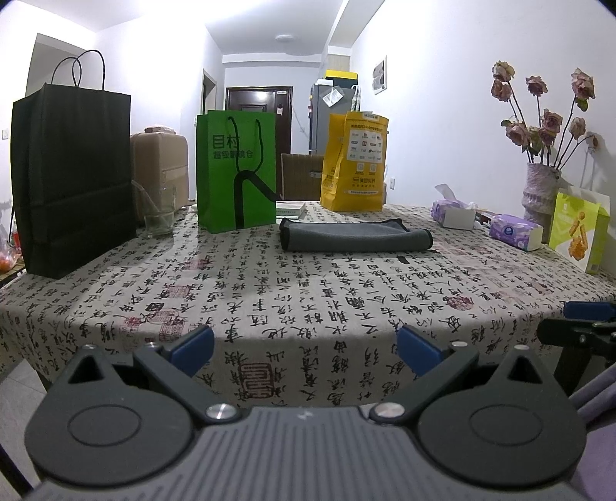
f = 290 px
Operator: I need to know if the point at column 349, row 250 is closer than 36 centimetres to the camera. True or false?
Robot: false
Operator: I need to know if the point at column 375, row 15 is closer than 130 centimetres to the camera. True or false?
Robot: false
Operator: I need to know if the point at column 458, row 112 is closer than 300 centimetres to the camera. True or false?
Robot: true
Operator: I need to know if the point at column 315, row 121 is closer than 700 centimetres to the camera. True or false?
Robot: true
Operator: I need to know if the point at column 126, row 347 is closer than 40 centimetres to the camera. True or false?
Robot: true
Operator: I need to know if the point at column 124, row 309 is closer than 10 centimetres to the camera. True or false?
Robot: false
